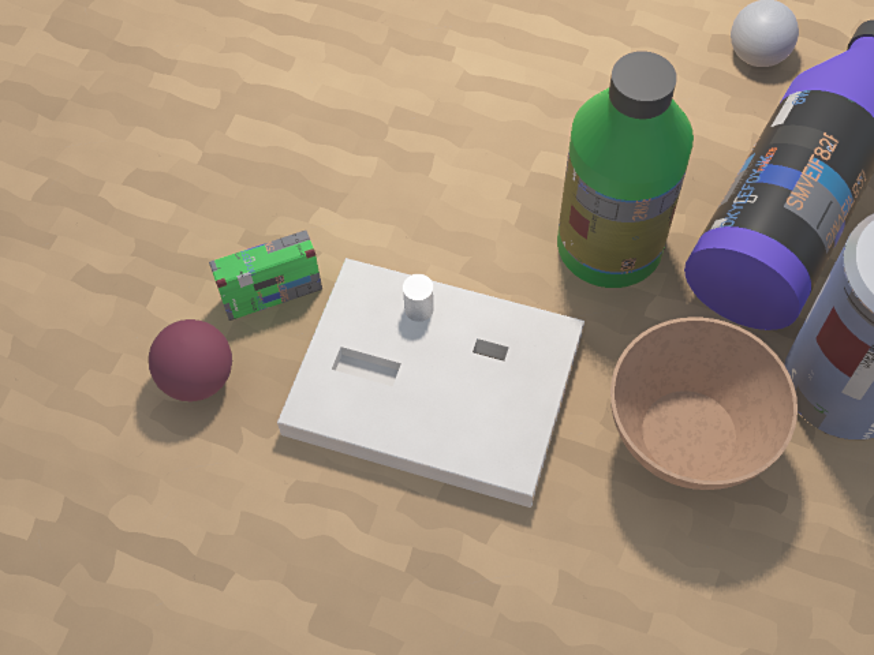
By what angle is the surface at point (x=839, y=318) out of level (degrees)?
90°
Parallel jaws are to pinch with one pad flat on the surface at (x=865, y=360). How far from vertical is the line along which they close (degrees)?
90°
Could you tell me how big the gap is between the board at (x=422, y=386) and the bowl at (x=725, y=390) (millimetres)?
30 millimeters
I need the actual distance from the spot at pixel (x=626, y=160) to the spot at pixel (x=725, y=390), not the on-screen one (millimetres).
135 millimeters
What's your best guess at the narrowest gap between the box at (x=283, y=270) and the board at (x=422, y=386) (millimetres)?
10 millimeters
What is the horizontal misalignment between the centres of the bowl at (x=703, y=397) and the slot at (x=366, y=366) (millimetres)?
169 millimeters
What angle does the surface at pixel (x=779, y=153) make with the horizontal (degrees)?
29°
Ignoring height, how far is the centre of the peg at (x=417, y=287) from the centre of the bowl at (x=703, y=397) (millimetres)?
155 millimeters
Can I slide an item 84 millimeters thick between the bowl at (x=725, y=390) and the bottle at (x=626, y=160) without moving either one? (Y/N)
N
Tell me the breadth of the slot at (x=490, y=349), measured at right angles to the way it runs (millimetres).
9 millimeters
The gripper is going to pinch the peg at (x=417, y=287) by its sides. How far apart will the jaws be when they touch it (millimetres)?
16 millimeters
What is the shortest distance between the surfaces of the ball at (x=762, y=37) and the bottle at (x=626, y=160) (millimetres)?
120 millimeters
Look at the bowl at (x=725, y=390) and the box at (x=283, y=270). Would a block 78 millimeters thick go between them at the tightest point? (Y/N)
Y
